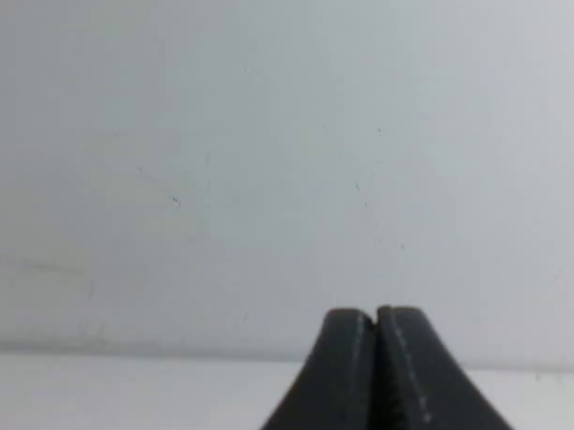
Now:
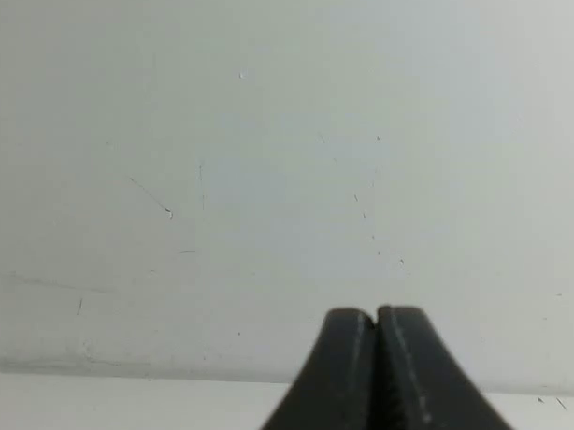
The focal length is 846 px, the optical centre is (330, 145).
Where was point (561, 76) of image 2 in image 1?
[559, 62]
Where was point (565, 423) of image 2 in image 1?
[563, 401]
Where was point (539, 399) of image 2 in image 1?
[539, 377]
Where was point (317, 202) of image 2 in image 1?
[321, 187]
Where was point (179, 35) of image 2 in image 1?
[185, 26]
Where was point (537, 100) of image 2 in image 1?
[535, 86]
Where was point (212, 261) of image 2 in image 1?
[219, 245]
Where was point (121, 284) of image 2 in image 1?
[130, 269]
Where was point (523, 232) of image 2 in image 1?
[523, 215]
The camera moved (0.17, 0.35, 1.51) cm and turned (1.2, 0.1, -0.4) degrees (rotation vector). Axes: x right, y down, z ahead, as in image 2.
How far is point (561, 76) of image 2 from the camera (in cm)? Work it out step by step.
Same point in image 1: (559, 62)
Lens distortion: small
Corrected for the turn = (559, 62) rotated by (-1.2, -0.1, 0.4) degrees = (558, 81)
Shift in y = 81 - 76 = 5 px, too small to triangulate
Depth by eye ≈ 66.4 cm
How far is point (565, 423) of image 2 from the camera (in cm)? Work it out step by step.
Same point in image 1: (563, 401)
Lens distortion: small
Corrected for the turn = (563, 401) rotated by (-1.2, -0.1, 0.4) degrees = (561, 422)
Shift in x = 561 - 565 = -4 px, too small to triangulate
Depth by eye ≈ 69.8 cm
